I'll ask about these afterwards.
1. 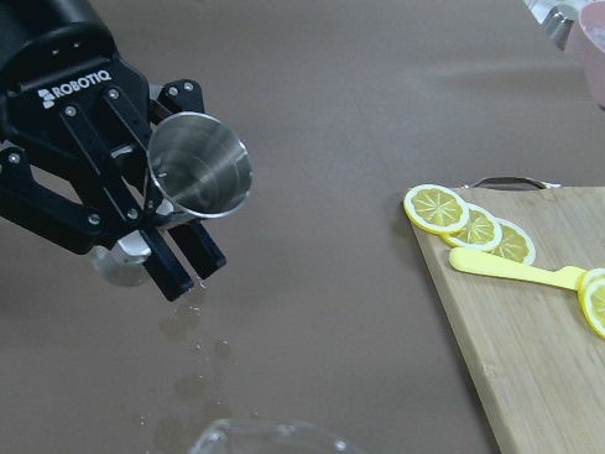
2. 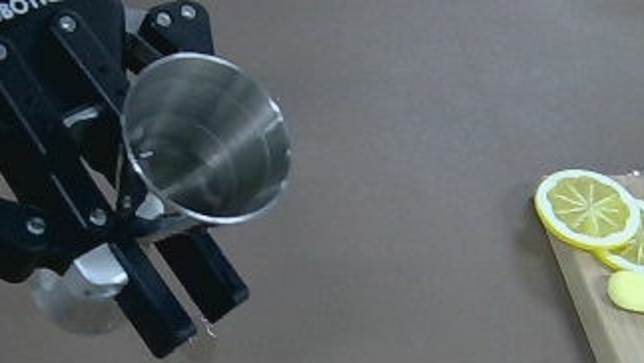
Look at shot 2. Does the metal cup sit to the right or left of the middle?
left
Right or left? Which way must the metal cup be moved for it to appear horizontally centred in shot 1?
right
